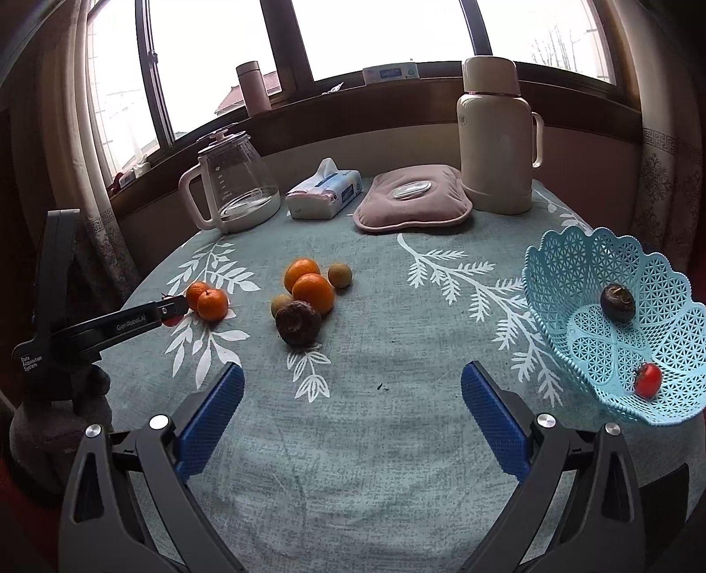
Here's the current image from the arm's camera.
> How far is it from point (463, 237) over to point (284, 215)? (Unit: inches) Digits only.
13.7
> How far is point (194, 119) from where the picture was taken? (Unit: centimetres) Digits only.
71.0
